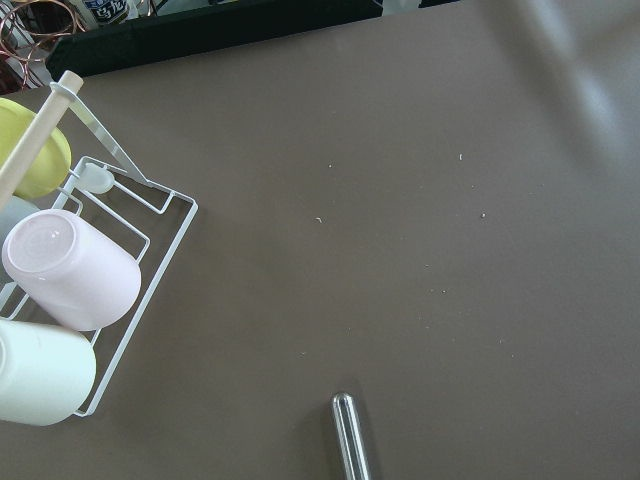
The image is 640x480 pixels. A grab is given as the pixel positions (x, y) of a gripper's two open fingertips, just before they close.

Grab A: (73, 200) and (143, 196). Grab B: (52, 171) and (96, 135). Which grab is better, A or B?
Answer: A

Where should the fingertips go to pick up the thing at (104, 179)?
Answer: [[83, 211], [128, 173]]

